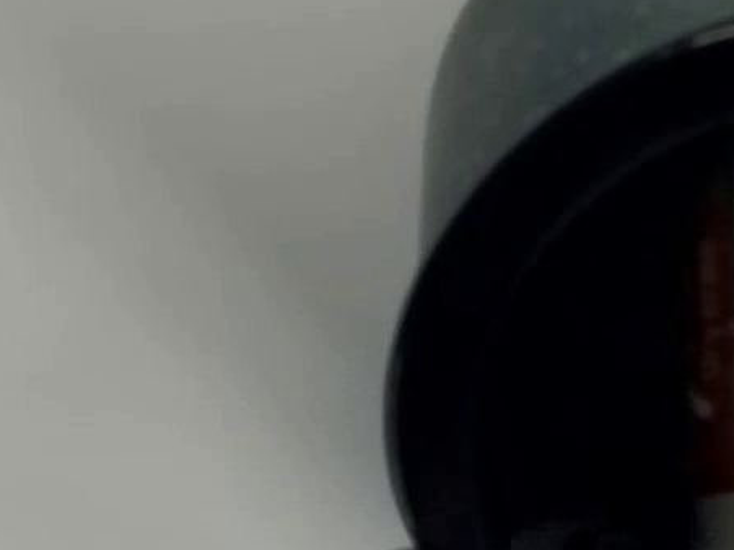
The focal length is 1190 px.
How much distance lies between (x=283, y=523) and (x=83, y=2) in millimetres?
115

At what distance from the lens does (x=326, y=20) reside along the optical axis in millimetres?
206

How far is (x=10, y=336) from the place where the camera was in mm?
242

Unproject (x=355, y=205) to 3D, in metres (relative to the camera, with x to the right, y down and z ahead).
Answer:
(-0.001, -0.012, 0.223)

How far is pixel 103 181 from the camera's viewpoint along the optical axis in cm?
22.5

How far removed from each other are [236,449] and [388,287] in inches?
2.01

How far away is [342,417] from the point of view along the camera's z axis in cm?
24.7

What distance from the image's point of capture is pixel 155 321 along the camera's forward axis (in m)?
0.24

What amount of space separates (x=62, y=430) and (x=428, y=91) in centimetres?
10.4

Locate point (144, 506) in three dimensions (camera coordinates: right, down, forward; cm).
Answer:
(-4.6, 5.0, 26.2)

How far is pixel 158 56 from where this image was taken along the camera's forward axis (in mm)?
212

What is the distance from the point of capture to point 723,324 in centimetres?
15.3

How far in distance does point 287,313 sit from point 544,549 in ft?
0.32

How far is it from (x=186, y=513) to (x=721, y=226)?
14.9 cm

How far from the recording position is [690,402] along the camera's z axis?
15.5cm

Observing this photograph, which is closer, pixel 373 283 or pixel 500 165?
pixel 500 165

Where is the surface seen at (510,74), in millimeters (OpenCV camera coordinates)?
(17, -24, 142)

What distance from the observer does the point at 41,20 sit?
0.692ft

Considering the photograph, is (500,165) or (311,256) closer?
(500,165)

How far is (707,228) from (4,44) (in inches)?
4.81
